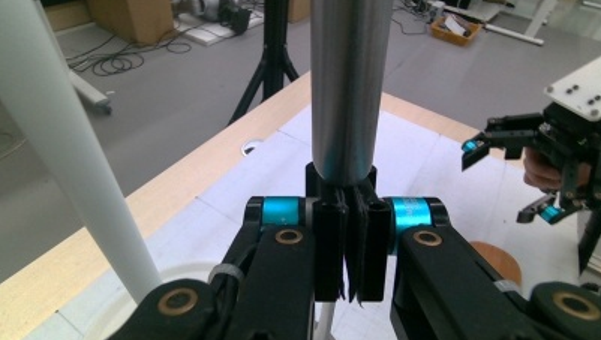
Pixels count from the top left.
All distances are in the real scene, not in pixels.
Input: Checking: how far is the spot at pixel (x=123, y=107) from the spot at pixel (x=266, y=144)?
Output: 4.5 feet.
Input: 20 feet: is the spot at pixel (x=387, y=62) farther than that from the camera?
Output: No.
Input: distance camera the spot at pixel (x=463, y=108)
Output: 6.3 feet.
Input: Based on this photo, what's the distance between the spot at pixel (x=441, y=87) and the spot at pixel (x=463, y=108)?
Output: 0.8 feet.
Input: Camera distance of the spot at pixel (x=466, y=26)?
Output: 8.8 feet.
